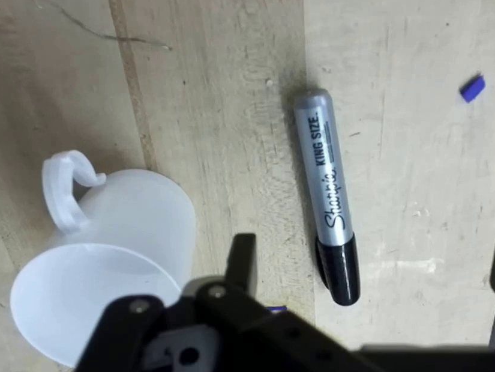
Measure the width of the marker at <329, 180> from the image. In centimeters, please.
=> Maybe 2.1 centimeters.
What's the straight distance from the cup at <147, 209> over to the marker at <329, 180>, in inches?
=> Roughly 3.8 inches in a straight line.
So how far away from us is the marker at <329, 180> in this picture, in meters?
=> Depth: 0.242 meters.
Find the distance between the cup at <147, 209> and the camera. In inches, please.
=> 8.3 inches or so.
